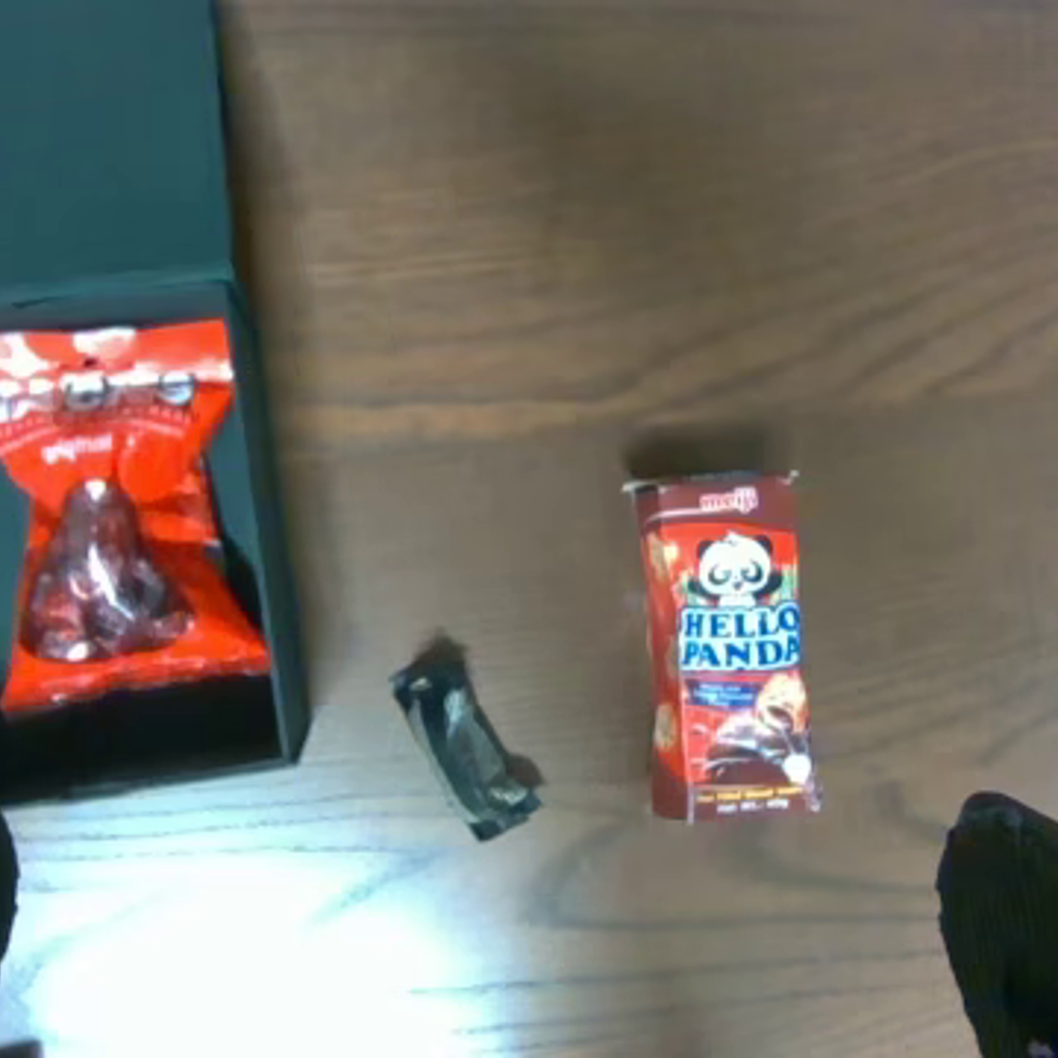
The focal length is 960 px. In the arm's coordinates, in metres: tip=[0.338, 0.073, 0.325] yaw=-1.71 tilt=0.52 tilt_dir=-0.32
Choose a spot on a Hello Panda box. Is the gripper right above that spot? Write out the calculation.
Hello Panda box: at (733, 765)
Where the gripper would land: (401, 666)
Gap right in the image ≈ 0.136 m
Gap up in the image ≈ -0.039 m
Image right, in the arm's axes = (cos(yaw), sin(yaw)) = (cos(-1.71), sin(-1.71)) = (-0.139, -0.990)
Image up, in the arm's axes = (-sin(yaw), cos(yaw)) = (0.990, -0.139)
Move = gap right × image right + gap up × image up = 0.136 × (-0.139, -0.990) + (-0.039) × (0.990, -0.139) = (-0.058, -0.129) m
Target = tip + move = (0.338, 0.073) + (-0.058, -0.129) = (0.280, -0.056) m
Distance to move = √((-0.058)² + (-0.129)²) = 0.141 m
Lined up (within 0.02 m)? 0.141 ≥ 0.02, so no
